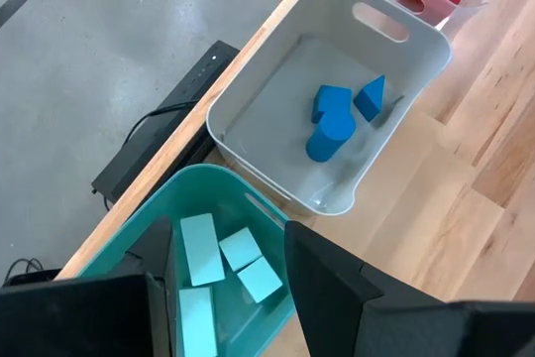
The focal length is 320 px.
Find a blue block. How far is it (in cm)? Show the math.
Position in the image: (368, 100)
Edges: (364, 87), (382, 105)
Size in pixels = √((382 - 364)² + (105 - 87)²) = 25 px
Actual size ≈ 2.4 cm
Distance = focal length · actual size / size in pixels = 320 · 2.4 / 25 = 30.7 cm
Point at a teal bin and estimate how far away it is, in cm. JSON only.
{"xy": [205, 189], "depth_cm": 29.2}
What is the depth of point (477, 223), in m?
0.312
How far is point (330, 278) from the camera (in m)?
0.070
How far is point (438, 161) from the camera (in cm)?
32.6
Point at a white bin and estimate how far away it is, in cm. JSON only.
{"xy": [321, 49], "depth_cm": 35.1}
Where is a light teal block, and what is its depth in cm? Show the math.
Position in the image: (200, 246)
Edges: (195, 216), (208, 282)
Size in pixels = √((208 - 195)² + (282 - 216)²) = 67 px
Actual size ≈ 5.8 cm
Distance = focal length · actual size / size in pixels = 320 · 5.8 / 67 = 27.7 cm
